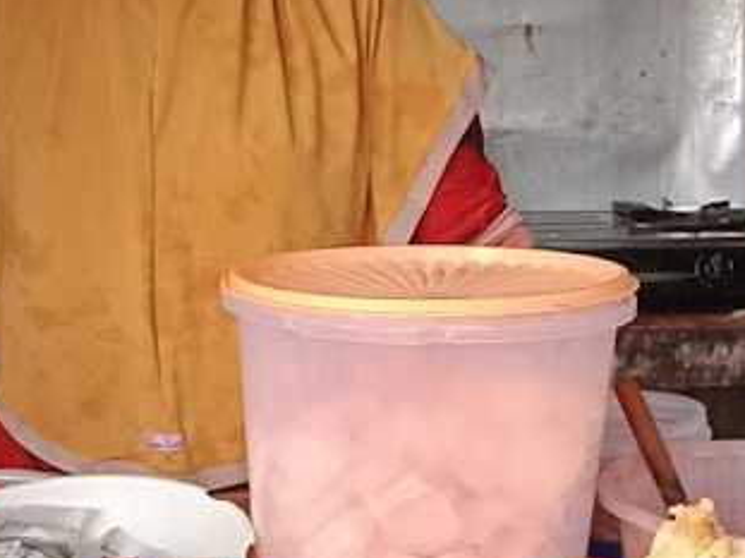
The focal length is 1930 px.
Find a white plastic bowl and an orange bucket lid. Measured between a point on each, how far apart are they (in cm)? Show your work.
White plastic bowl: at (140, 516), depth ≈ 116.7 cm
Orange bucket lid: at (429, 283), depth ≈ 107.5 cm
Difference across the image ≈ 21.7 cm
Depth difference = 116.7 − 107.5 = 9.2 cm
Straight-line distance = √(difference across the image² + depth difference²) = √(21.7² + 9.2²) = 23.6 cm
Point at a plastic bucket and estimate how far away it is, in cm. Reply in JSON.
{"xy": [418, 439], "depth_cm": 100.1}
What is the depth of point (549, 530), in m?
1.054
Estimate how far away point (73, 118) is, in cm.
155.9
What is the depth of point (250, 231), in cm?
154.2
